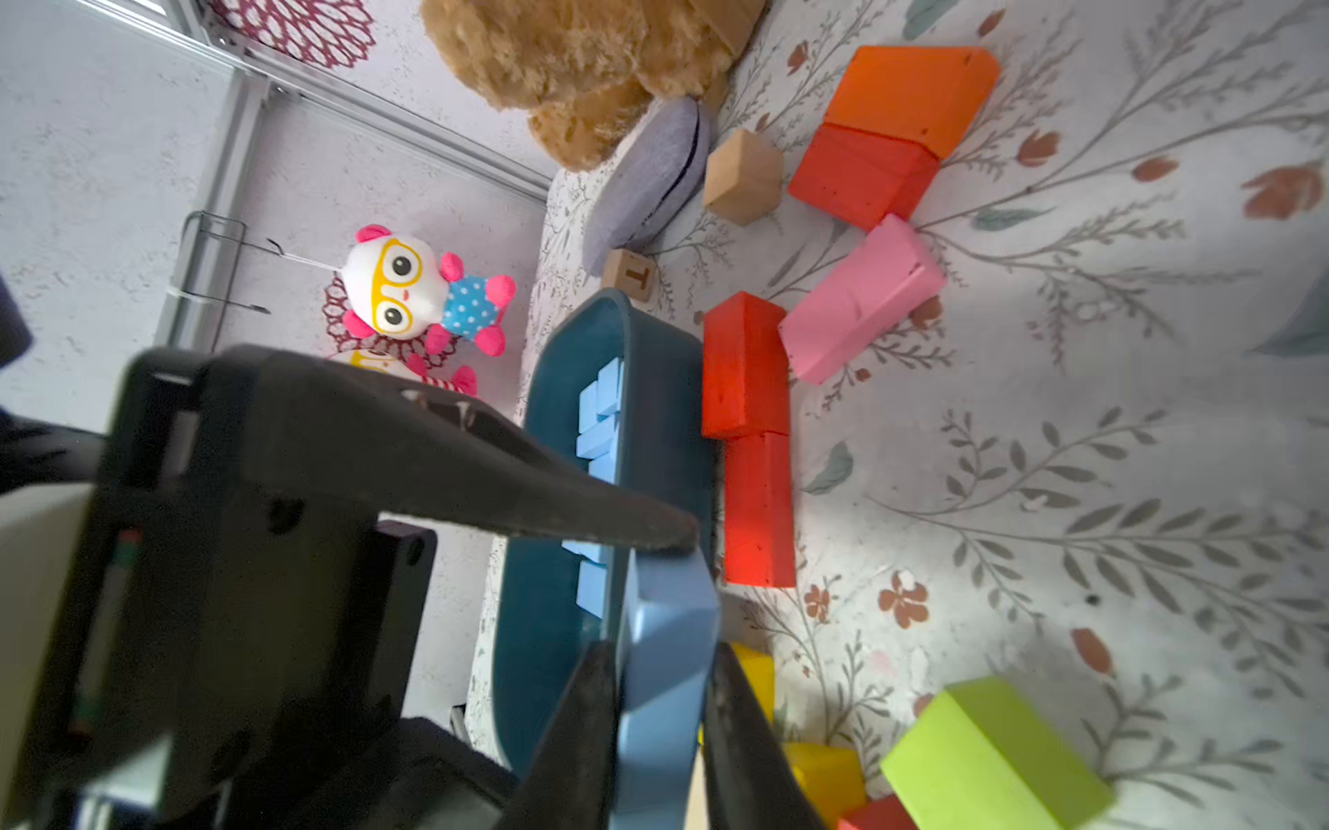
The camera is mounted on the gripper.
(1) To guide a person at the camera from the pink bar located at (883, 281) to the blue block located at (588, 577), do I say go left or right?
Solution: Left
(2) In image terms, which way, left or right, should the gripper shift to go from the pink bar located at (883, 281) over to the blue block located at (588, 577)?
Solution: Left
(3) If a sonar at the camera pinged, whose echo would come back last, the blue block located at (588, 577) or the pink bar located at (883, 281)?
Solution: The blue block
